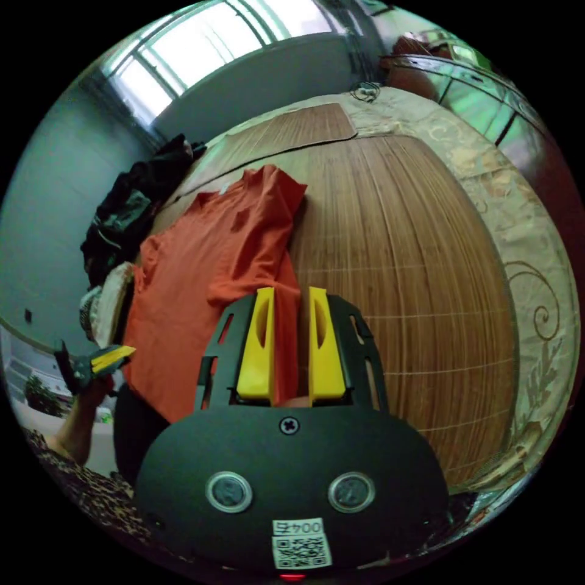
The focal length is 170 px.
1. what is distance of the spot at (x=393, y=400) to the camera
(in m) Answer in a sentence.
In this image, the depth of the spot at (x=393, y=400) is roughly 0.146 m.
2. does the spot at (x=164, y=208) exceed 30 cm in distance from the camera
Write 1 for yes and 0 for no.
1
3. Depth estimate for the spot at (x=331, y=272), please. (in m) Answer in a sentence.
From where the picture was taken, the spot at (x=331, y=272) is about 0.229 m away.
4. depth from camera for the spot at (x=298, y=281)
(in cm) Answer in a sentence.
Relative to the camera, the spot at (x=298, y=281) sits at a depth of 24.0 cm.
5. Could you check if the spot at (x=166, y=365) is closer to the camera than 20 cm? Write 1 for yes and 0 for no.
0
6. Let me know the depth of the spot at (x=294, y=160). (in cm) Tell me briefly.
The depth of the spot at (x=294, y=160) is 36.3 cm.
